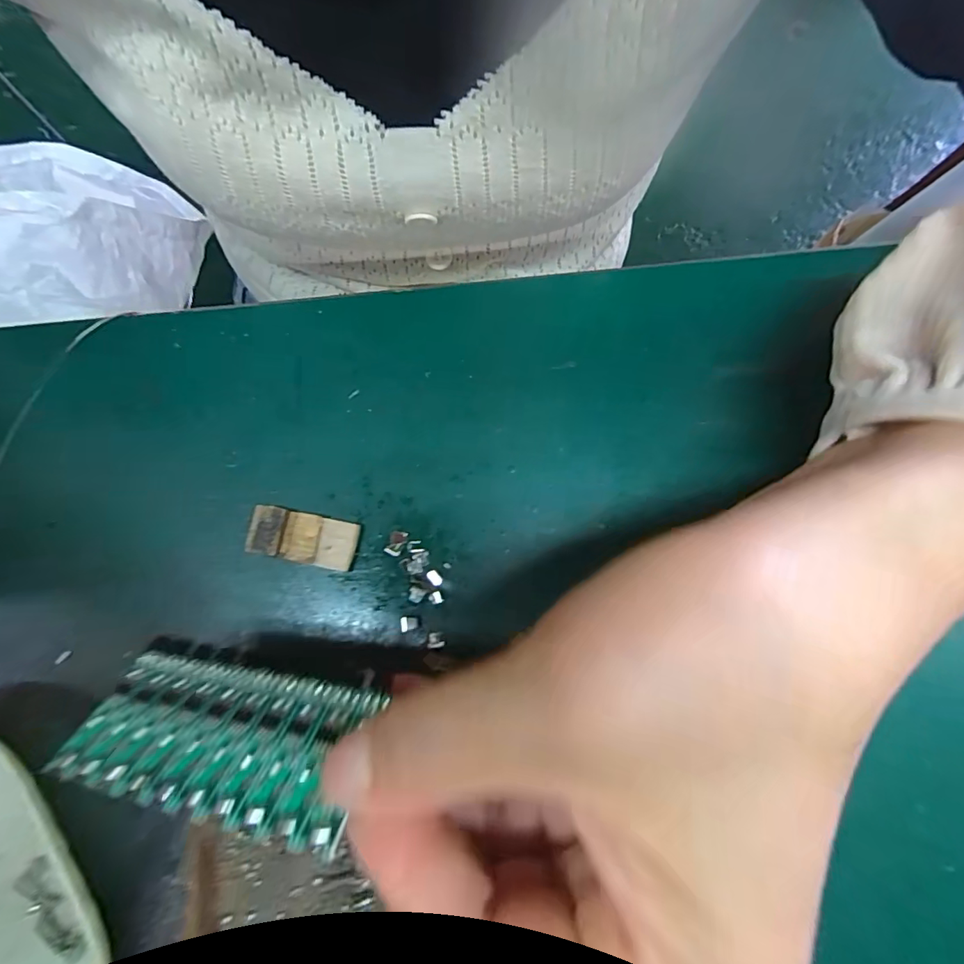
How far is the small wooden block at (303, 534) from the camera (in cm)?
18.0
